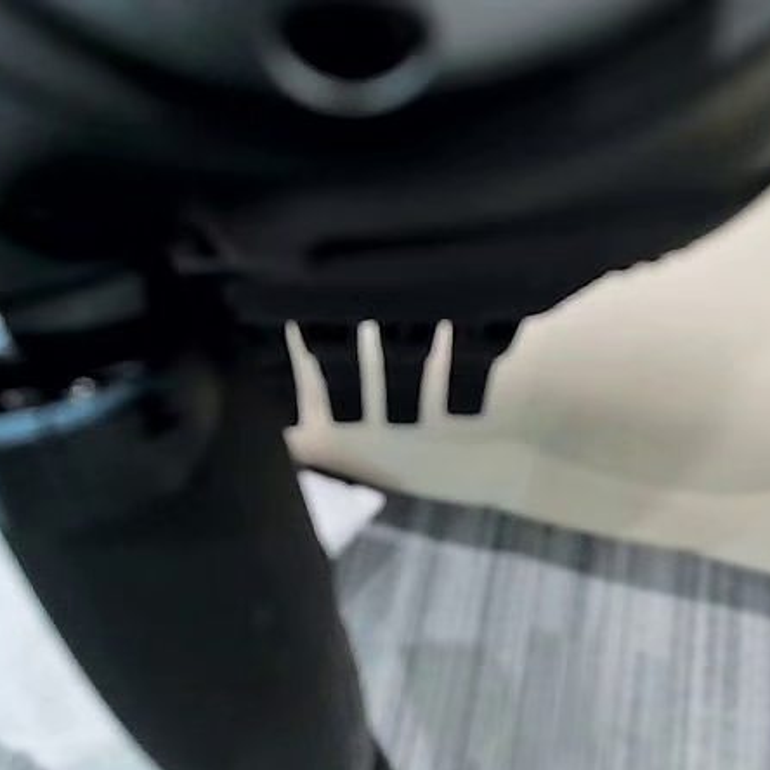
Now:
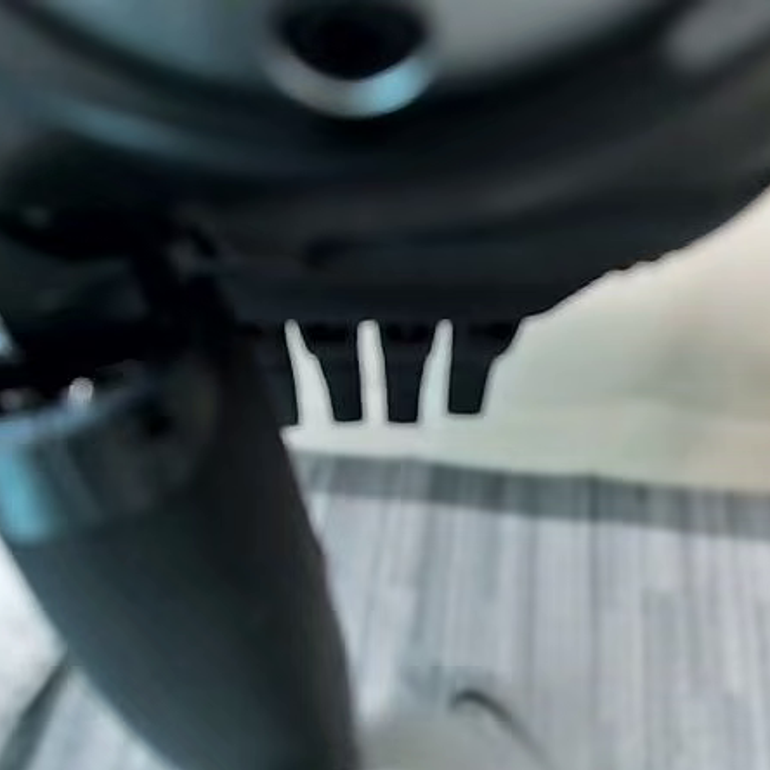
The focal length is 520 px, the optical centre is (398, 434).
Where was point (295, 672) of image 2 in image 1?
on the gripper
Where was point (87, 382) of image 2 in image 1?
on the gripper
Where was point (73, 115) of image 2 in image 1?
on the gripper
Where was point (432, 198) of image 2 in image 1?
on the gripper
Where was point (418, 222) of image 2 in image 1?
on the gripper
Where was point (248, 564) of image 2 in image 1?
on the gripper
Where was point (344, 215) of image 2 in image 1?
on the gripper
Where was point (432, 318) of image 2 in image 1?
on the gripper
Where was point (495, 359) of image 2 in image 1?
on the gripper
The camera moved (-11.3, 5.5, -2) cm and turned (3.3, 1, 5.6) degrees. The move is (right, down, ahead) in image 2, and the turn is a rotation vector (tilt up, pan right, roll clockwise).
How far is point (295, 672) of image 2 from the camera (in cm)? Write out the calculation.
In image 1: it moves with the camera, so can't triangulate
Estimated depth ≈ 9.1 cm
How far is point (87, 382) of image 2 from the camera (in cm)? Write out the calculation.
In image 1: it moves with the camera, so can't triangulate
Estimated depth ≈ 6.1 cm
